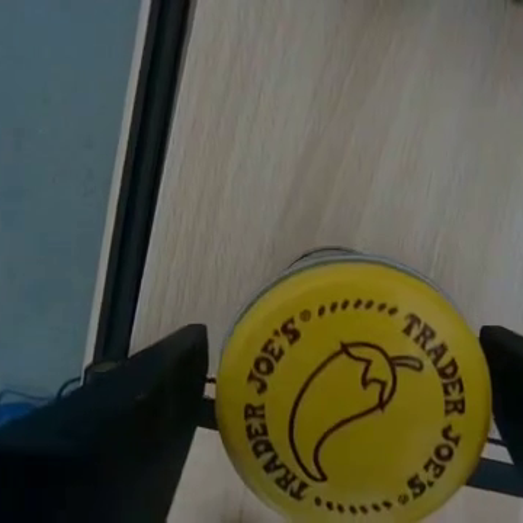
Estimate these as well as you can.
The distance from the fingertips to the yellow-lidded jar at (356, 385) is 0.03 metres.
